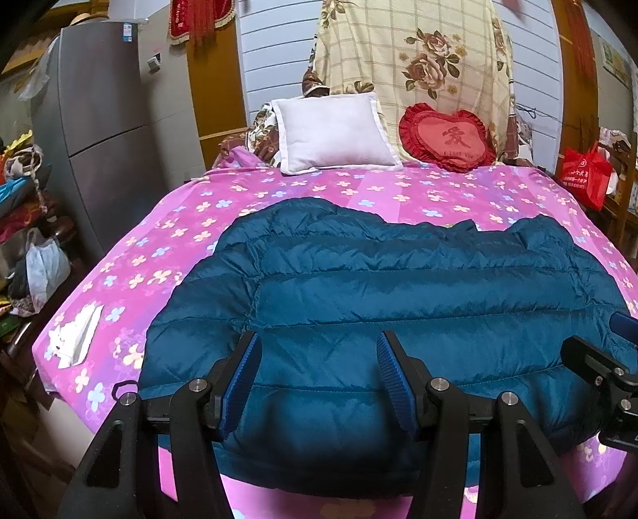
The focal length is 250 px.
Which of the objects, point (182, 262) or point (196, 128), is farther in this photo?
point (196, 128)

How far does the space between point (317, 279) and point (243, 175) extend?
2.387ft

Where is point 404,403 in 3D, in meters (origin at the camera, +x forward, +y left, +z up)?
(0.073, -0.030, -0.049)

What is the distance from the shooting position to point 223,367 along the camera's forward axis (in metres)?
0.09

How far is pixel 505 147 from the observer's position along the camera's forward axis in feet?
2.64

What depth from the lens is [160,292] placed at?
0.35m

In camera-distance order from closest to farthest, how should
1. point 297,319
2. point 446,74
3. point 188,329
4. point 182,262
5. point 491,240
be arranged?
point 188,329 < point 297,319 < point 491,240 < point 182,262 < point 446,74

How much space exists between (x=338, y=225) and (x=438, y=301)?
0.14 meters

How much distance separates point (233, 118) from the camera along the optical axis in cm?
116.0

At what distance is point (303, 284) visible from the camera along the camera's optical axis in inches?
8.33

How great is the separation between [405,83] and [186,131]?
4.133 feet

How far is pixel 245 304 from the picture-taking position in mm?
220

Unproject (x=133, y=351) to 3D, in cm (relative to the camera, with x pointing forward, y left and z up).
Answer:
(25.1, 24.7, -11.9)

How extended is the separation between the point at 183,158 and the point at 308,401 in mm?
1711

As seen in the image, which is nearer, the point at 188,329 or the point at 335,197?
the point at 188,329

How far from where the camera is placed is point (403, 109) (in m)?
0.92

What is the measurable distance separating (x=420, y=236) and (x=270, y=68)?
49.57 inches

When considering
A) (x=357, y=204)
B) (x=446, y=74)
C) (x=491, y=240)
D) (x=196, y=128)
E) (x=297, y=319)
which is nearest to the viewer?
(x=297, y=319)

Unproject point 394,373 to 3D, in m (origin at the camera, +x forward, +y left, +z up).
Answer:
(0.088, -0.030, -0.045)

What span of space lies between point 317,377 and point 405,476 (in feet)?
0.28

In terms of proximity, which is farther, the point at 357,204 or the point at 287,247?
the point at 357,204

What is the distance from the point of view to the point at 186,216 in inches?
22.68

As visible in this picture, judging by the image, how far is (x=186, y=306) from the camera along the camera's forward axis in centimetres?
18.8
